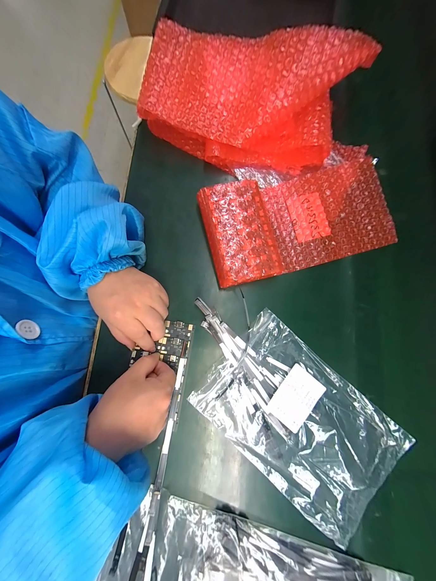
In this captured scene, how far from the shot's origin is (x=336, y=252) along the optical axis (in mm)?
283

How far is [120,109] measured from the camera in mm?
851

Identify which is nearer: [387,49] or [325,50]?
[325,50]

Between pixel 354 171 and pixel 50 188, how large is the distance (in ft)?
1.33

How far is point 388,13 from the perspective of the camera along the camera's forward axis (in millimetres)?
519

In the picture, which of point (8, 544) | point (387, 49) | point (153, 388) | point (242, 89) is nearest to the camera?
point (8, 544)

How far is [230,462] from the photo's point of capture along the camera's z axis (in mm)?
235

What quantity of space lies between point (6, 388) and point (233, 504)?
275 mm

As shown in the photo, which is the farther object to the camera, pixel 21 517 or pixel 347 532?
pixel 347 532

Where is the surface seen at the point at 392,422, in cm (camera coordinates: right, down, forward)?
(22.1, 16.8, 23.9)

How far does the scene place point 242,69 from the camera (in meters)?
0.27

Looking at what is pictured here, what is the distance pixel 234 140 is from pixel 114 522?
0.42 m

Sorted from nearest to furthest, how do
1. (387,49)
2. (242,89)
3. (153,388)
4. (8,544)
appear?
1. (8,544)
2. (153,388)
3. (242,89)
4. (387,49)

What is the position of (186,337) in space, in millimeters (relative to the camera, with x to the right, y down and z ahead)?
(-43, 64, 257)

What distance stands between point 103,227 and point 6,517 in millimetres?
220

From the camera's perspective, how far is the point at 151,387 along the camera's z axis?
194 mm

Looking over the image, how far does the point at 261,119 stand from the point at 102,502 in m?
0.43

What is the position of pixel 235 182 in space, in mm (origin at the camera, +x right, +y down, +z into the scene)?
(24, -152, 266)

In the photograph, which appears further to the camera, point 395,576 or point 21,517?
point 395,576

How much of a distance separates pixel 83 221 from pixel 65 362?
0.15 metres

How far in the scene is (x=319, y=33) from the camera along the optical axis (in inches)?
9.00

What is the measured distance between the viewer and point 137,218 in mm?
235

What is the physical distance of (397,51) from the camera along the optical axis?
0.63m
